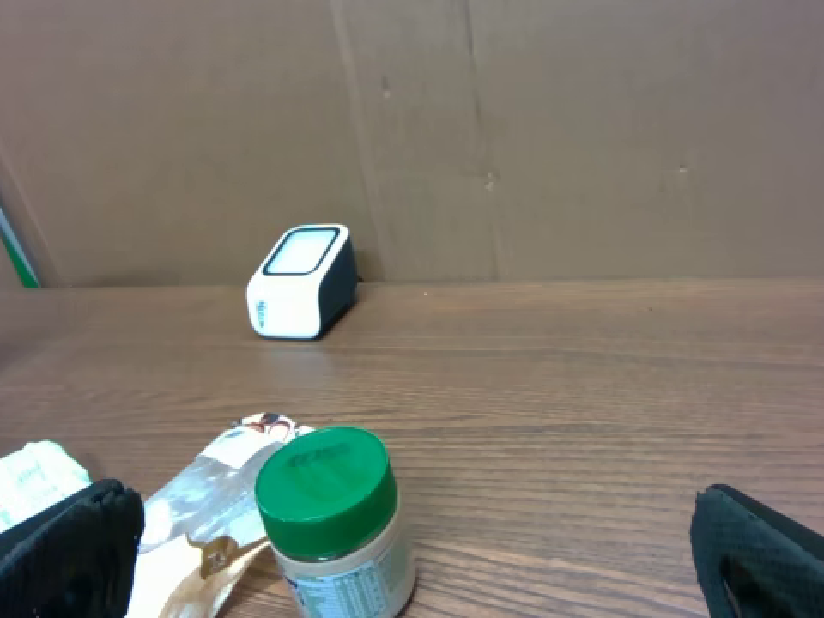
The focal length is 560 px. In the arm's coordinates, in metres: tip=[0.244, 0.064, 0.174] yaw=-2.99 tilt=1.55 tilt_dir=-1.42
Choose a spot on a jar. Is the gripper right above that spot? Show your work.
Jar: pixel (327, 490)
Going straight down, the gripper lands: below the picture
Offset right in the picture: about -0.063 m
Offset up in the picture: about 0.123 m
Picture right, in the arm's axes = (cos(yaw), sin(yaw)) = (cos(-2.99), sin(-2.99)) = (-0.989, -0.151)
Picture up, in the arm's axes = (-sin(yaw), cos(yaw)) = (0.151, -0.989)
Move = offset right * picture right + offset up * picture up = -0.063 * (-0.989, -0.151) + 0.123 * (0.151, -0.989) = (0.081, -0.112) m
Goal = tip + move = (0.244, 0.064) + (0.081, -0.112) = (0.325, -0.048) m
Length of the move = sqrt(0.081^2 + (-0.112)^2) = 0.138 m
Lined up (within 0.02 m)? 0.138 >= 0.02, so no
